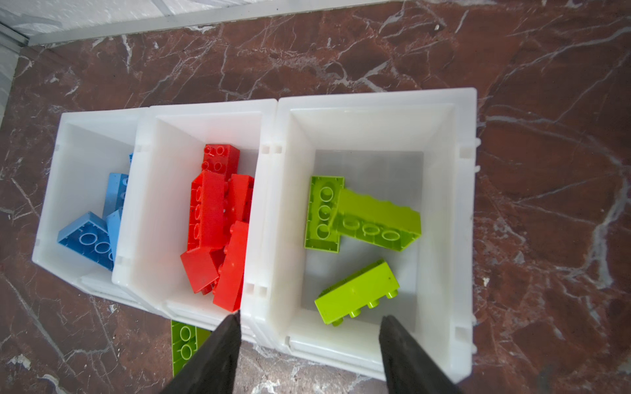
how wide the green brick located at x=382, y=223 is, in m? The green brick located at x=382, y=223 measures 0.03 meters across.
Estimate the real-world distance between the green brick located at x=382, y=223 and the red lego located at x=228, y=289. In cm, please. The distance separating the green brick located at x=382, y=223 and the red lego located at x=228, y=289 is roughly 13 centimeters.
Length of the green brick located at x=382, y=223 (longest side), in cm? The span of the green brick located at x=382, y=223 along its longest direction is 7 centimeters.
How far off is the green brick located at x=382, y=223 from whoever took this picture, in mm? The green brick located at x=382, y=223 appears at a camera distance of 167 millimeters.
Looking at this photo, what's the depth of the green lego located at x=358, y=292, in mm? Relative to the camera, the green lego located at x=358, y=292 sits at a depth of 169 millimeters.
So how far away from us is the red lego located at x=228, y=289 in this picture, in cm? The depth of the red lego located at x=228, y=289 is 17 centimeters.
